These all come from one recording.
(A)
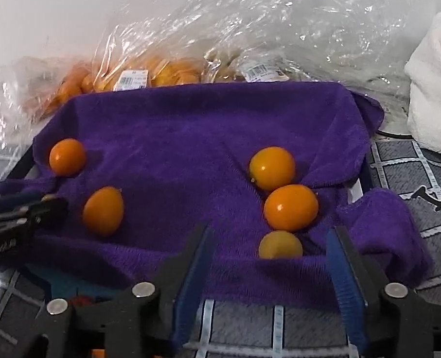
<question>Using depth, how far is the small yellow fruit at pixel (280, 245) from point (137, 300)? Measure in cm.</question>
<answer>11.0</answer>
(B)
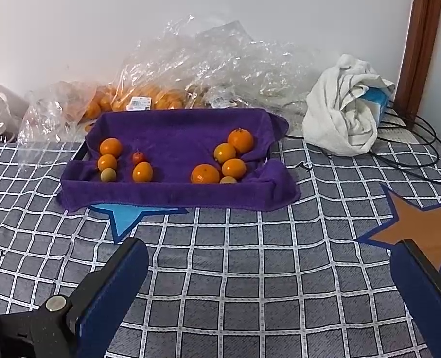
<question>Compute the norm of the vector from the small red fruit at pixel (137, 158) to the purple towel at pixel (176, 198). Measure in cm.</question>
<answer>11.9</answer>
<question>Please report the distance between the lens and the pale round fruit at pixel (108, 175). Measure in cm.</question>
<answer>45.6</answer>
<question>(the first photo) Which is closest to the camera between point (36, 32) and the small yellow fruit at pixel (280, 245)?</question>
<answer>small yellow fruit at pixel (280, 245)</answer>
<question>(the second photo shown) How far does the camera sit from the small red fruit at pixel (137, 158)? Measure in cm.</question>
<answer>48.6</answer>
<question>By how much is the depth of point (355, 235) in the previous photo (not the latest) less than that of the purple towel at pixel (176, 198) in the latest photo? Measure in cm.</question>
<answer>25.2</answer>
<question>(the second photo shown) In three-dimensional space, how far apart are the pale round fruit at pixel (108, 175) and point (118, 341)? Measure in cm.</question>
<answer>26.0</answer>
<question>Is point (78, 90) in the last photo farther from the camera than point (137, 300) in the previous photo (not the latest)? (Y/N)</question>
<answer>Y</answer>
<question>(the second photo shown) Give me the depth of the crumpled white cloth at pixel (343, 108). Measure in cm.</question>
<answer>48.5</answer>
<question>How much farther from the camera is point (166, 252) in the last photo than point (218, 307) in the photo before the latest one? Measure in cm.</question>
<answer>19.0</answer>
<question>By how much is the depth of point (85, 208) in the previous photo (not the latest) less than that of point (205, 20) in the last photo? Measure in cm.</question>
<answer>38.7</answer>
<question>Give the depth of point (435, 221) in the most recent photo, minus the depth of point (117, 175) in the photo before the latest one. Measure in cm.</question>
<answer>8.0</answer>
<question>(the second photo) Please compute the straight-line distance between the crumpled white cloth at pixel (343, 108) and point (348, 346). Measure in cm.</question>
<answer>39.1</answer>
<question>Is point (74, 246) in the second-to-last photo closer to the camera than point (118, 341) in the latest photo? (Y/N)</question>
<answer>Y</answer>
